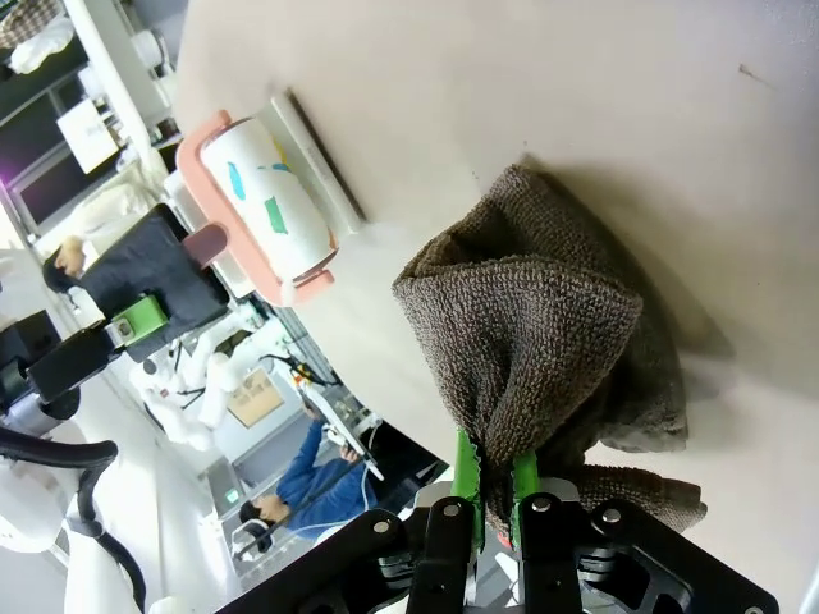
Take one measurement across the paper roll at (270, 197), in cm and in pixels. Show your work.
Real size ~ 3.9 cm
Endpoints: (242, 217), (297, 180)
Apparent size = sqrt((297 - 242)**2 + (217 - 180)**2) = 66 px
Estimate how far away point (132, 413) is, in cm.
446.6
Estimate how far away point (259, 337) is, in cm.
204.5
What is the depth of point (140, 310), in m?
0.28
